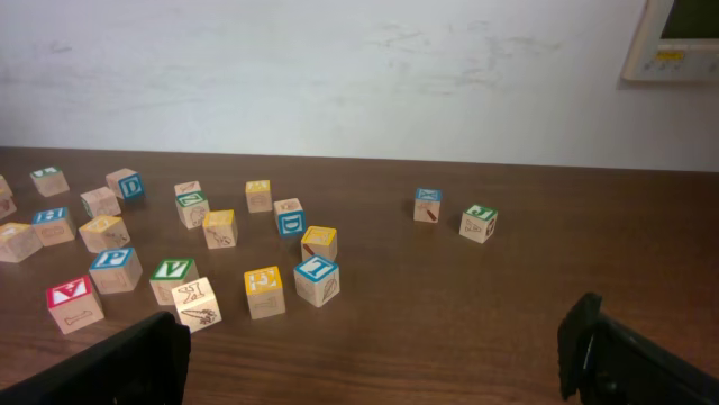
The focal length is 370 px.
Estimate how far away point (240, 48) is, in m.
0.57
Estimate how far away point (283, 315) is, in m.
0.32
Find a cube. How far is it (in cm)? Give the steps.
Position in the image: (316, 271)
Opposite edges: (298, 294), (336, 264)
Size in the image = sqrt((336 - 298)^2 + (294 - 264)^2) = 48 px
Real size ≈ 4.5 cm
Depth = focal length * real size / size in the image = 370 * 4.5 / 48 = 34.7 cm
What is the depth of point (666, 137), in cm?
56.9
